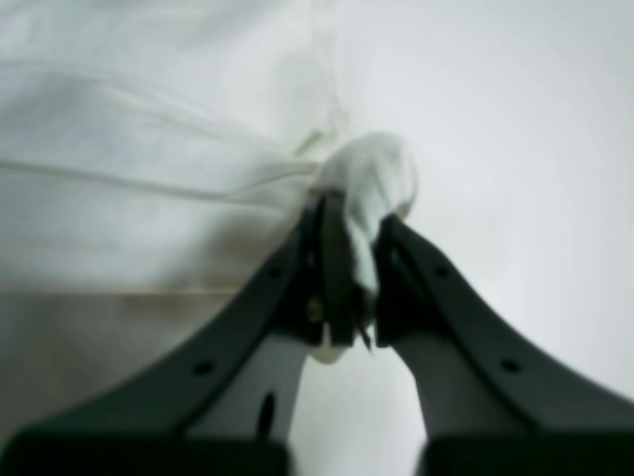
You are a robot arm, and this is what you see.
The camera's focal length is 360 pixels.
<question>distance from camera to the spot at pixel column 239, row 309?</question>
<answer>2.9 in</answer>
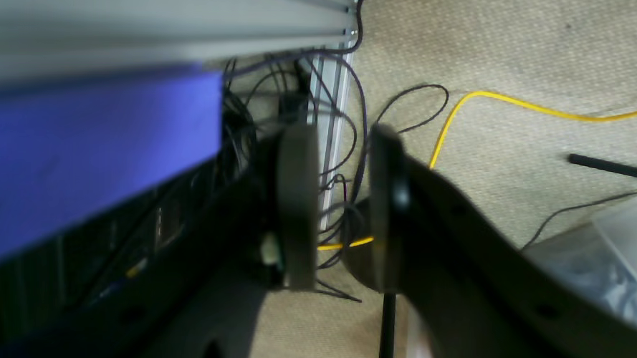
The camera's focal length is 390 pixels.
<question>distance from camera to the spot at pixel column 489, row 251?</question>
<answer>2.7 in</answer>
